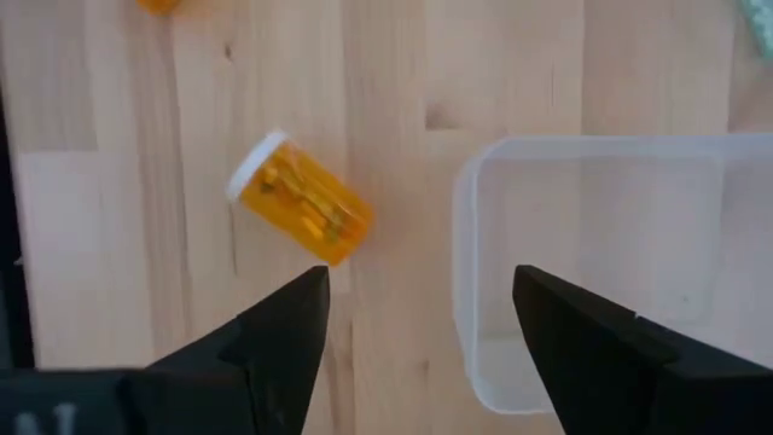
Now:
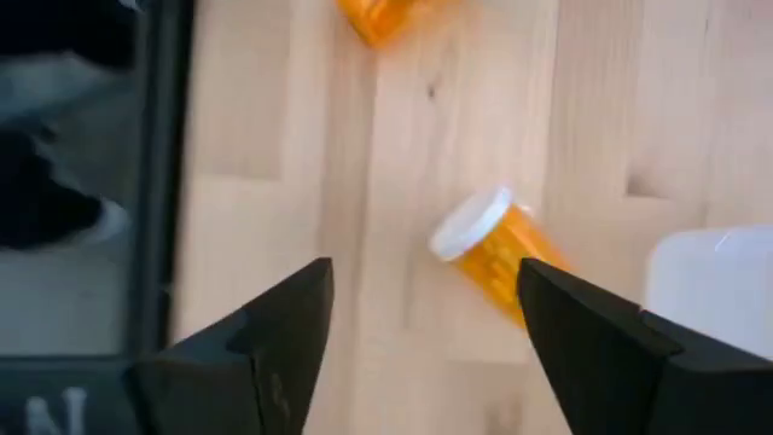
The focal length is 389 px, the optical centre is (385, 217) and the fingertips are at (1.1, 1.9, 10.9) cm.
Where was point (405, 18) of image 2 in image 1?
out of view
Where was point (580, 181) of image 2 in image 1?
[380, 121]
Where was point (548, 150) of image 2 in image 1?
[346, 94]
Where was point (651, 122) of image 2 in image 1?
[443, 60]
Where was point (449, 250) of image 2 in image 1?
[232, 190]
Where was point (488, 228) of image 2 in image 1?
[257, 167]
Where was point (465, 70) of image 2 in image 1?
[257, 28]
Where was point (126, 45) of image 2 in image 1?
out of view
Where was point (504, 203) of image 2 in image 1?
[272, 143]
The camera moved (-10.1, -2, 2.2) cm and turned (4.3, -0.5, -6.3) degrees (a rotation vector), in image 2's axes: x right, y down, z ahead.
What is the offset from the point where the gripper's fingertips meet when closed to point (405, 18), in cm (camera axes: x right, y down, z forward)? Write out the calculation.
In image 1: out of view, so can't triangulate
Depth ≈ 18.4 cm
Right of the camera = (x − centre x) × depth / focal length = (405 − 385) × 18.4 / 389 = 0.9 cm
Down from the camera = (y − centre y) × depth / focal length = (18 − 217) × 18.4 / 389 = -9.4 cm
From the fingertips = (right, down, depth) − fingertips = (0.9, -9.4, 18.4) − (1.1, 1.9, 10.9) = (-0.2, -11.3, 7.5) cm
Between the fingers? no
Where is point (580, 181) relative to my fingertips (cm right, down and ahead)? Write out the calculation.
In image 1: (380, 121)
Lens distortion: small
Without the rotation = (380, 121) rotated by (-4.3, 0.5, 6.3) degrees = (392, 152)
Parallax in x = 392 − 580 = -188 px
Pixels from centre = 392 − 385 = 7 px
Depth = (focal length × move right − pixels from centre × move ahead) / parallax = (389 × (-10.1) − 7 × 2.2) / (-188) = (-3928.9 − 15.4) / (-188) = -3944.3 / (-188) = 21.0 cm
Right of the camera = (x − centre x) × depth / focal length = (580 − 385) × 21.0 / 389 = 10.5 cm
Down from the camera = (y − centre y) × depth / focal length = (181 − 217) × 21.0 / 389 = -1.9 cm
From the fingertips = (right, down, depth) − fingertips = (10.5, -1.9, 21.0) − (1.1, 1.9, 10.9) = (9.4, -3.8, 10.1) cm
Between the fingers? no
